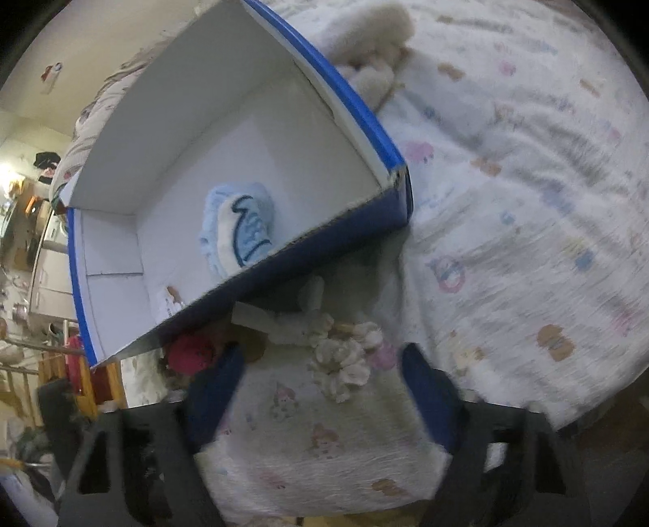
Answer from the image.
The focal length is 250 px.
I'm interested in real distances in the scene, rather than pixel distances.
est. distance point column 199, row 264 to point column 515, row 185: 11.8 inches
spatial distance point column 319, row 446 to point column 277, row 236: 6.9 inches
d(point column 190, row 337, point column 397, row 387): 7.7 inches
